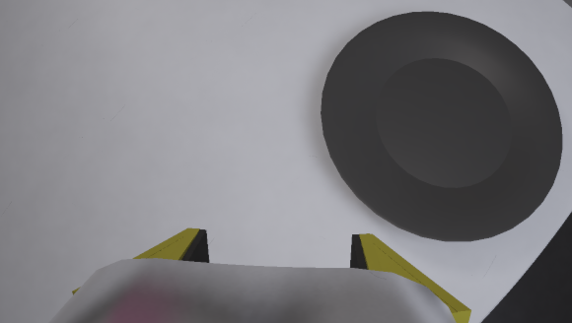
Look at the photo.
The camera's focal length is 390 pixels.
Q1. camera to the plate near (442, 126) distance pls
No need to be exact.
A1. It's 34 cm away.

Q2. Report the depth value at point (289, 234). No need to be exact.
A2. The depth is 33 cm.

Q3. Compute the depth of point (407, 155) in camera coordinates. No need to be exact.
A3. Its depth is about 33 cm.

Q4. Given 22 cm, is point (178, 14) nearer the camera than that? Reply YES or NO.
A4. NO

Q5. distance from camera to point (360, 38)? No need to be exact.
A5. It's roughly 36 cm from the lens.

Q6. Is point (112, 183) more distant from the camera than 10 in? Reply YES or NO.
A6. YES

